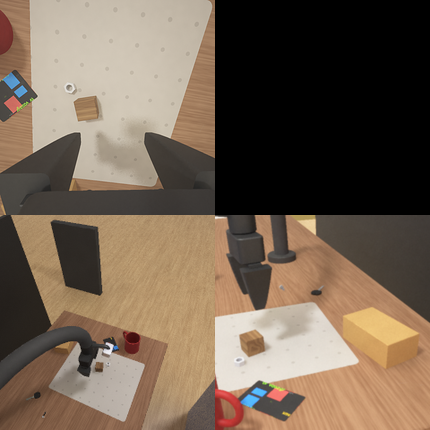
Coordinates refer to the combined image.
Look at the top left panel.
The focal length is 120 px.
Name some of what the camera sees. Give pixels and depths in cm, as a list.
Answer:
- card (14, 95): 19.8 cm
- nut (66, 88): 19.1 cm
- cube (86, 108): 17.3 cm

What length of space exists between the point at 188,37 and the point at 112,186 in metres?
0.31

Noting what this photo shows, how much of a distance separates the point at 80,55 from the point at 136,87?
10.5 centimetres

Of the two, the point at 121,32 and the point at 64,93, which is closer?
the point at 121,32

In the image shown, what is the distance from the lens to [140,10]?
0.551 ft

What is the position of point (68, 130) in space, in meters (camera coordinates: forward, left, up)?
(0.216, 0.073, -0.043)

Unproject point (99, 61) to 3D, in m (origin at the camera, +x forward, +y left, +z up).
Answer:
(0.185, 0.013, 0.074)

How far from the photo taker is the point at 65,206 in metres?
0.04

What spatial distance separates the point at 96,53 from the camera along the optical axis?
182mm

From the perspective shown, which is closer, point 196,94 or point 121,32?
point 121,32

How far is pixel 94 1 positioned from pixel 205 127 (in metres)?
0.28

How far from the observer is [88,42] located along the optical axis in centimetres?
17.8

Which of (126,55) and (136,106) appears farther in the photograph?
(136,106)

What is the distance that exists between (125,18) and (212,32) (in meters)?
0.14

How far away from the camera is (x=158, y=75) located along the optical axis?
7.54 inches

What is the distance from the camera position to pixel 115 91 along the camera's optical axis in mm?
198

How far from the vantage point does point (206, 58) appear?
0.607 feet

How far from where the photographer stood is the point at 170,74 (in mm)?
191
